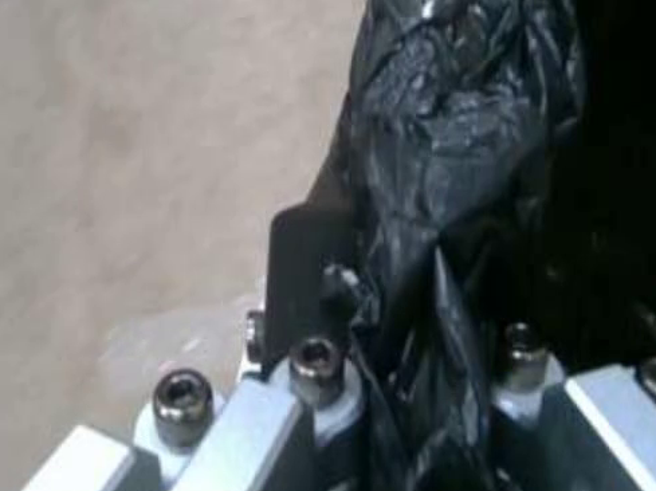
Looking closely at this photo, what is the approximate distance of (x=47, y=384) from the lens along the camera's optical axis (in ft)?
1.59

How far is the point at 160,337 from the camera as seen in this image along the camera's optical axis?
48.7 centimetres

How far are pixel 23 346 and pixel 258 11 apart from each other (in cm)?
30.2

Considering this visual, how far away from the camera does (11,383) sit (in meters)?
0.49

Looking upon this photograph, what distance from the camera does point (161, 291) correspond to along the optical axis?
0.50 m

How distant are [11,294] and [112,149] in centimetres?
12.3

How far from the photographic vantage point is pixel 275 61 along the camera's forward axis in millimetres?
580

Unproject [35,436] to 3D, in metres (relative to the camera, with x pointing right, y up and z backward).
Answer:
(-0.214, -0.105, -0.471)

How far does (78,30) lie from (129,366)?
28.7 centimetres

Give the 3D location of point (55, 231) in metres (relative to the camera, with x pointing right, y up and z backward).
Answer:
(-0.228, 0.009, -0.537)

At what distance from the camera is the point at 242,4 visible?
614 mm

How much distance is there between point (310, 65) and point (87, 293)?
0.24 meters

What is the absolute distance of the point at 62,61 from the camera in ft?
2.01

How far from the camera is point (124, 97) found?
1.921 feet

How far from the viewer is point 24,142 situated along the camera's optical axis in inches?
22.81

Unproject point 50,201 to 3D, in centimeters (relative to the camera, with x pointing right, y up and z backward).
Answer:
(-23.9, 2.8, -55.0)
